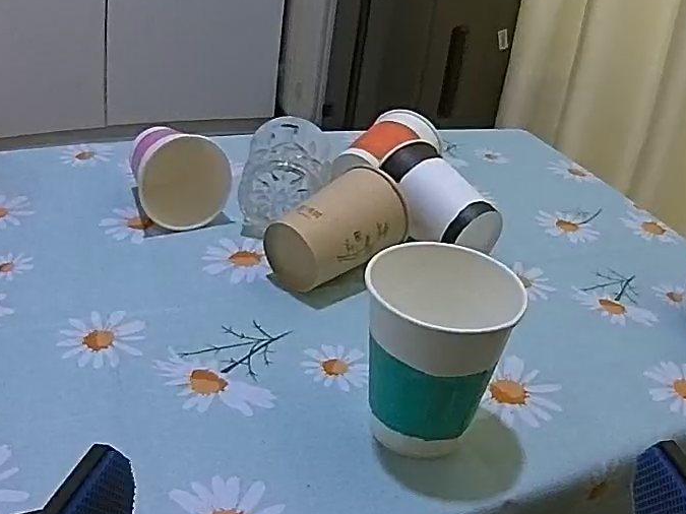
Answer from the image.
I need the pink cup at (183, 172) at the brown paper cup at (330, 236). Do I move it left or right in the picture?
Right
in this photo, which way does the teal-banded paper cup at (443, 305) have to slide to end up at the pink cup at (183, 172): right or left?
Left
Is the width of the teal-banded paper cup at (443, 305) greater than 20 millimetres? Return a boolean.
True
